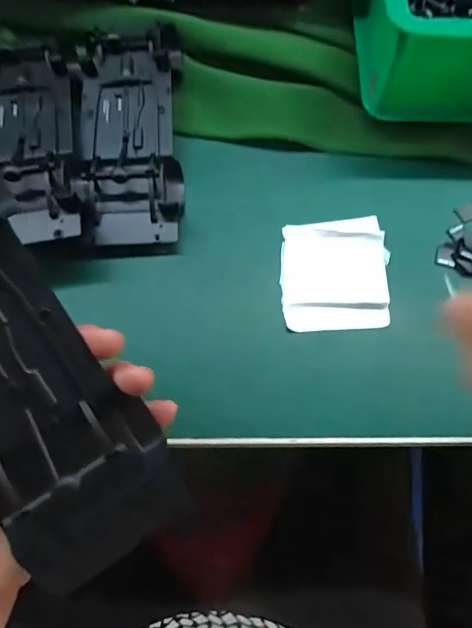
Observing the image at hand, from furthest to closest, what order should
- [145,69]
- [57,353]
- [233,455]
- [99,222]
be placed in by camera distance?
1. [233,455]
2. [145,69]
3. [99,222]
4. [57,353]

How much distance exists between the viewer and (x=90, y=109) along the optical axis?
0.320 m

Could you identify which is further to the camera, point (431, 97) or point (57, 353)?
point (431, 97)

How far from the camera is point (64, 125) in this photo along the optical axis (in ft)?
0.997

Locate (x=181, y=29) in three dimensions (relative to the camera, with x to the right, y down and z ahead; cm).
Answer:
(-4.4, -22.9, 34.5)

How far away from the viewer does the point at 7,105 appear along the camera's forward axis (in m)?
0.308

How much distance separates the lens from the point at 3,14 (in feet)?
1.168

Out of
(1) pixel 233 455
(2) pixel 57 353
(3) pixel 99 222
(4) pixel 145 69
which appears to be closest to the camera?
(2) pixel 57 353

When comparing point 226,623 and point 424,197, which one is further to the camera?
point 226,623

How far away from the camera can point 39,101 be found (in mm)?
311

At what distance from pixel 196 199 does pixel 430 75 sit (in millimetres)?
184

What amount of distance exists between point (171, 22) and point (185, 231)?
17.6cm

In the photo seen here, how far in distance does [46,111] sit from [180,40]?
0.126 m

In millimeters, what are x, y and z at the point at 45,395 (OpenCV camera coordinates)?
(-79, 34, 177)

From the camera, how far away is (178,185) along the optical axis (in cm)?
31.8

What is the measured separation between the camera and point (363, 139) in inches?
12.91

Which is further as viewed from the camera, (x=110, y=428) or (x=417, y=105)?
(x=417, y=105)

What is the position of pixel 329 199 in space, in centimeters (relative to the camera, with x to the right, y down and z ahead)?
(7.0, -8.6, 32.0)

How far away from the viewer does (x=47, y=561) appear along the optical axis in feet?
0.615

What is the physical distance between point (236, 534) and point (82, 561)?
489 mm

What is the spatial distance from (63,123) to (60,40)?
0.100 m

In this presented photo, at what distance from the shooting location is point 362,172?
1.073 ft

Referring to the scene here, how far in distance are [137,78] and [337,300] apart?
22.8 cm
